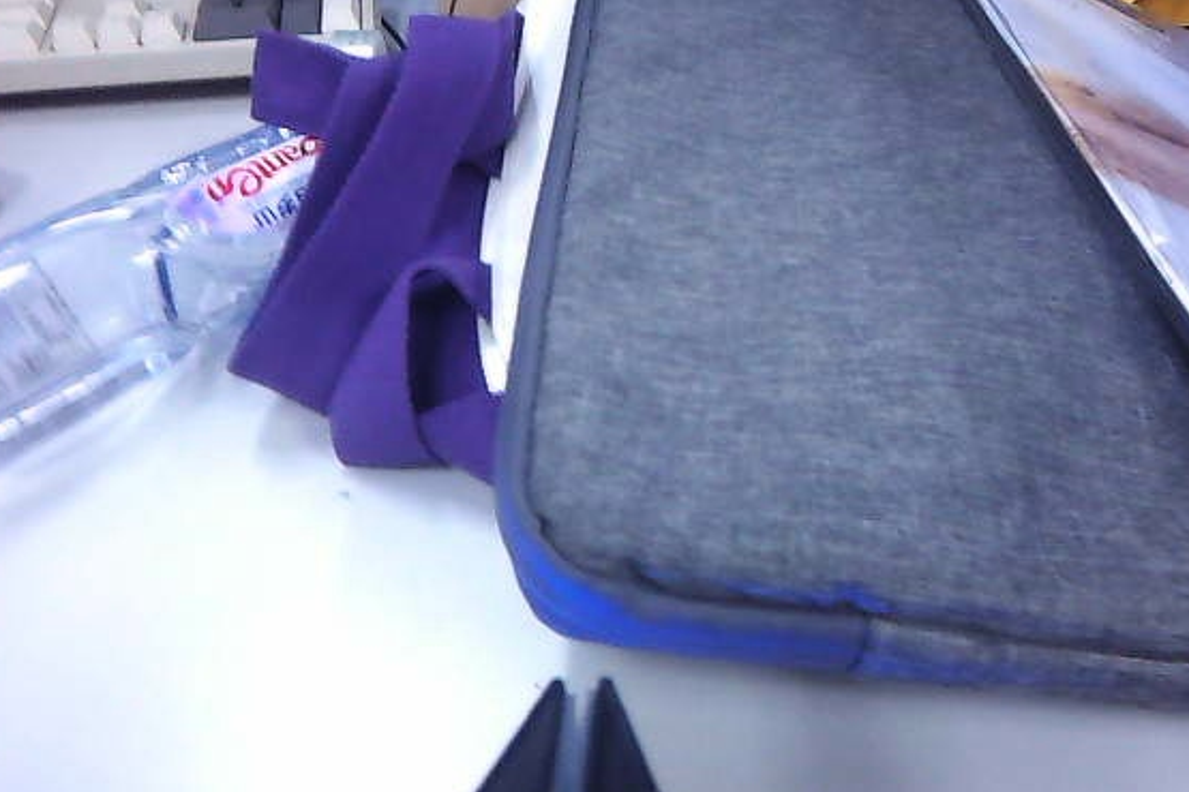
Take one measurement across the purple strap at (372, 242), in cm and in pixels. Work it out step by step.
True size ≈ 13.1 cm
Endpoints: (359, 462), (384, 58)
Apparent size = sqrt((384 - 359)^2 + (462 - 58)^2) = 405 px
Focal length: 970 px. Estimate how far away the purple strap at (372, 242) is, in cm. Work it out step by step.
Depth = focal length * true size / apparent size = 970 * 13.1 / 405 = 31.4 cm
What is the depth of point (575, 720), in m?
0.227
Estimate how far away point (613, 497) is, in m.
0.202
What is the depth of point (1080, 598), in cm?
20.0
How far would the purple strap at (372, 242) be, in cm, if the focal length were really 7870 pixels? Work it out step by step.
Depth = focal length * true size / apparent size = 7870 * 13.1 / 405 = 254.6 cm
